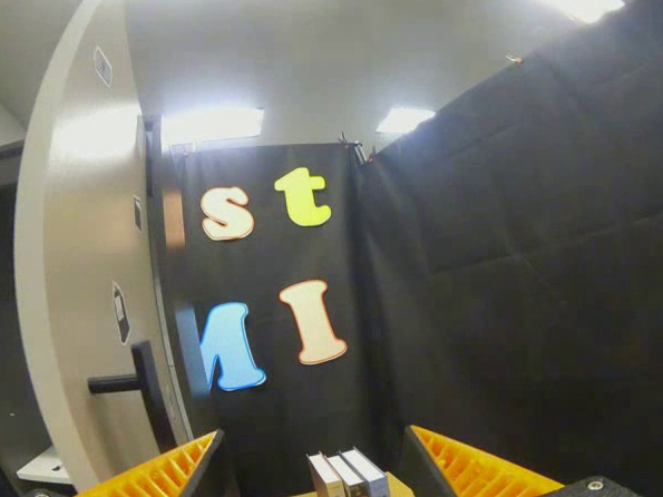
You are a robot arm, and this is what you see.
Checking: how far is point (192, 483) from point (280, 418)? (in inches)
~43.7 inches
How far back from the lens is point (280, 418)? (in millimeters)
~1054 millimeters
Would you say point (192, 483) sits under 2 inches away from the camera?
no
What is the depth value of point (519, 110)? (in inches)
~31.2 inches
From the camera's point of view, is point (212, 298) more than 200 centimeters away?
no
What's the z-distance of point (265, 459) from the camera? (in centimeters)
~98.2 centimeters
